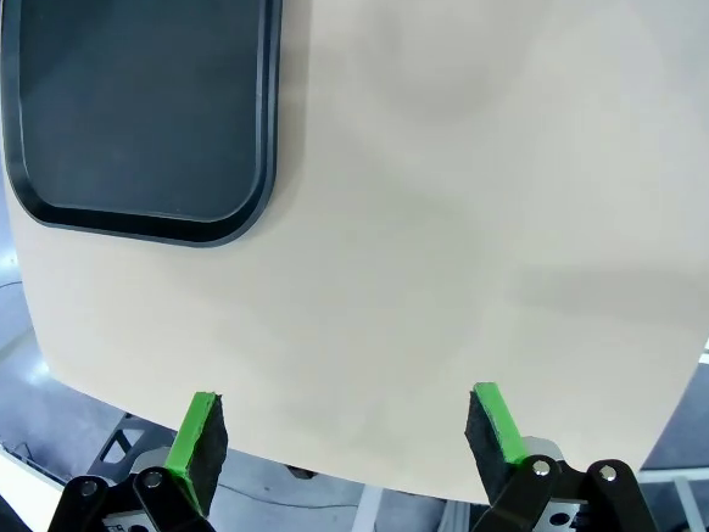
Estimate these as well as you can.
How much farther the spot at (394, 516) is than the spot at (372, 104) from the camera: 126.9cm.
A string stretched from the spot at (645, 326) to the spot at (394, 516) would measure 156.4cm.
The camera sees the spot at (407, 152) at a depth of 23.7cm.
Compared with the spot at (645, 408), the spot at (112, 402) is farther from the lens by 12.8cm.
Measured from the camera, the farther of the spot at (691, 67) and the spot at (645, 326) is the spot at (645, 326).
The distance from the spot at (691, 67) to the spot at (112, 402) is 54.2cm.
